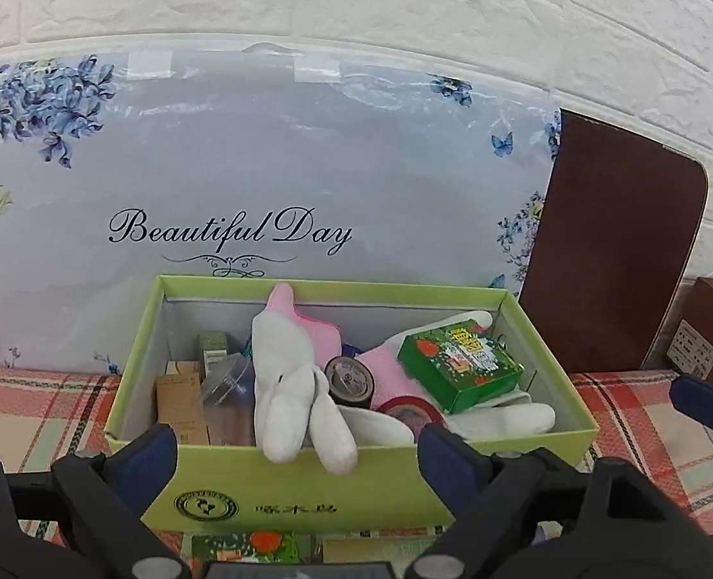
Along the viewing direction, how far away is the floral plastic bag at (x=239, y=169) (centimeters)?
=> 30.2 centimeters.
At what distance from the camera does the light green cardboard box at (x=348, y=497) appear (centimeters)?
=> 24.3 centimeters.
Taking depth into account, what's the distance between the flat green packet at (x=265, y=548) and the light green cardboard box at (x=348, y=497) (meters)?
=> 0.055 meters.
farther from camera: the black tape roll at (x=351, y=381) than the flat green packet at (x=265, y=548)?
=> Yes.
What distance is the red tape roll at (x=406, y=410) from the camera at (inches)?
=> 10.4 inches.
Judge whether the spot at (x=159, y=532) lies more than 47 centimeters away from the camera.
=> No.
